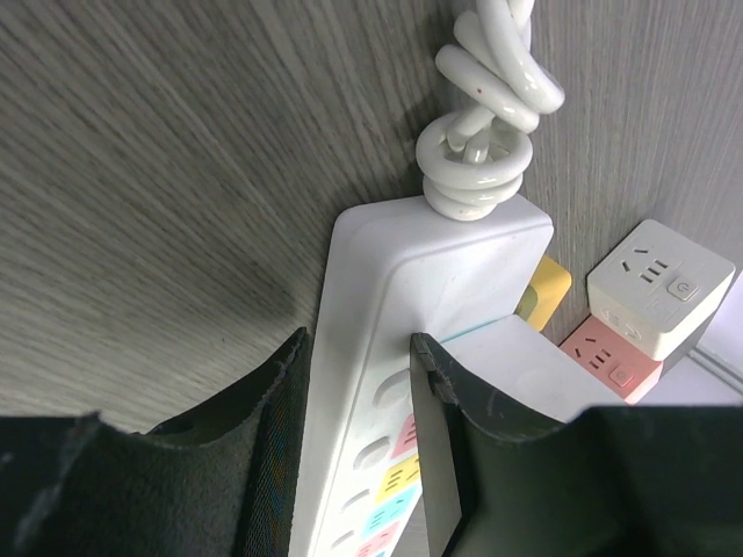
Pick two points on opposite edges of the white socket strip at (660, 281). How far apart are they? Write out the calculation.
Real size ≈ 7.4 cm
Endpoints: (621, 334), (690, 241)
Size in the image = √((690 − 621)² + (334 − 241)²) = 116 px
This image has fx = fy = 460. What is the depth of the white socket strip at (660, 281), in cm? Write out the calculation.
Distance from the camera = focal length × real size ÷ size in the image = 460 × 7.4 ÷ 116 = 29.3 cm
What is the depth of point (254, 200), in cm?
11.9
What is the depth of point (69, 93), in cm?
8.2
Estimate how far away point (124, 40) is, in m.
0.082
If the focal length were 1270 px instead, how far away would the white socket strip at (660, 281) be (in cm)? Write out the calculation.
Distance from the camera = focal length × real size ÷ size in the image = 1270 × 7.4 ÷ 116 = 81.0 cm
